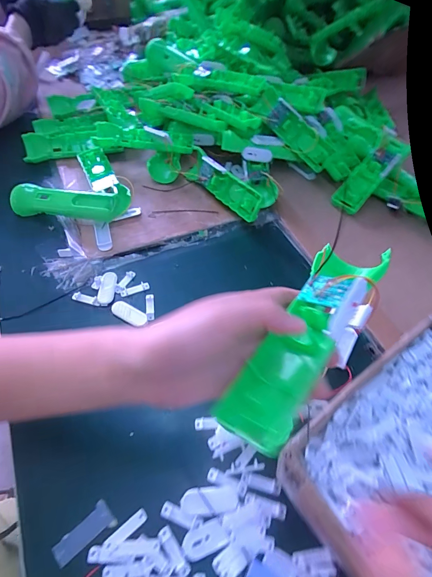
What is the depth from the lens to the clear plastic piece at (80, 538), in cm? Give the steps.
Opposite edges: (53, 557), (111, 511)
Actual size parallel to the image plane ~ 6.2 cm
Size in the image = sqrt((111 - 53)**2 + (557 - 511)**2) = 74 px
Focal length ~ 330 px
Distance from the camera = focal length * actual size / size in the image = 330 * 6.2 / 74 = 27.6 cm
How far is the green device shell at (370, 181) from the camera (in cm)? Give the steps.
Opposite edges: (398, 153), (345, 213)
Actual size parallel to the image plane ~ 12.8 cm
Size in the image = sqrt((398 - 345)**2 + (213 - 153)**2) = 80 px
Distance from the camera = focal length * actual size / size in the image = 330 * 12.8 / 80 = 52.8 cm
